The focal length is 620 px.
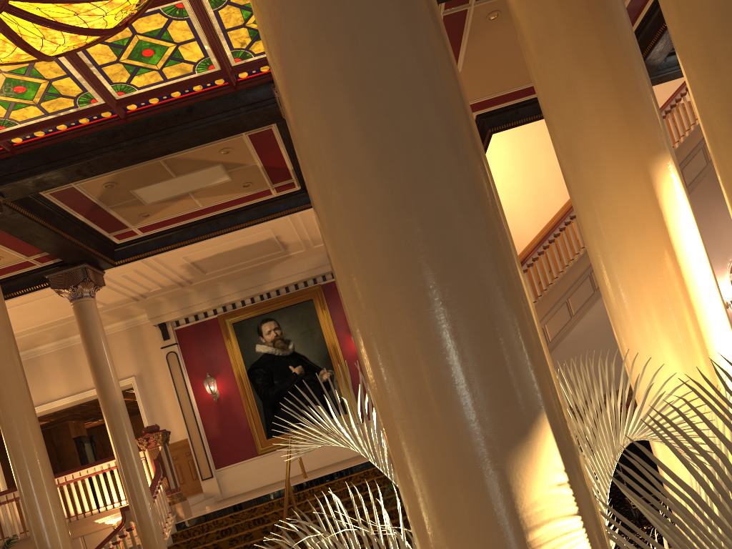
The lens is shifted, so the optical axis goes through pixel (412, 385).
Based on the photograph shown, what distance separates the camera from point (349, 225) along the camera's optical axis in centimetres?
110

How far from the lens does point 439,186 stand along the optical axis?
3.48 feet

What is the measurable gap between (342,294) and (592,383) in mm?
10759

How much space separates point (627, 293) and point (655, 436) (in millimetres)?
698

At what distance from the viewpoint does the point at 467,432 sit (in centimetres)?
104

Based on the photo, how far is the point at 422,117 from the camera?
1.07m

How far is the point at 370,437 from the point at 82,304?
971cm

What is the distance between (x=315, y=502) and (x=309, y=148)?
31.1ft

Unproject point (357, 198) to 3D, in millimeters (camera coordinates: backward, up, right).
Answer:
(-1078, 324, -105)

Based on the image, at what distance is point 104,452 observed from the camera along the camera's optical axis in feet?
65.4

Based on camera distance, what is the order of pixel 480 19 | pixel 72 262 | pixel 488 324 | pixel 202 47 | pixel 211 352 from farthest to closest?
pixel 211 352
pixel 72 262
pixel 480 19
pixel 202 47
pixel 488 324

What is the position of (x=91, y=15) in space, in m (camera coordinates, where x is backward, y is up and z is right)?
(-4.78, 2.84, -2.53)

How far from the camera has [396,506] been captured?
959 centimetres

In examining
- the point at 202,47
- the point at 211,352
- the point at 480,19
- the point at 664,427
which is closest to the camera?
the point at 664,427

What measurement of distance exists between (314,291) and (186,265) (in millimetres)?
3175

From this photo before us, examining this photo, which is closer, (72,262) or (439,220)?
(439,220)

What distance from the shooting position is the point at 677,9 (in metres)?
1.27

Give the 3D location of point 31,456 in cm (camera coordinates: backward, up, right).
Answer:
(-651, -75, -401)

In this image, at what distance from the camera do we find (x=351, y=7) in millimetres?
1069

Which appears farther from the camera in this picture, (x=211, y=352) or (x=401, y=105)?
(x=211, y=352)

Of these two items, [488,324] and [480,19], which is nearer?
[488,324]

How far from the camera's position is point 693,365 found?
1.91 meters

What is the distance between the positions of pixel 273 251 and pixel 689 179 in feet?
27.6
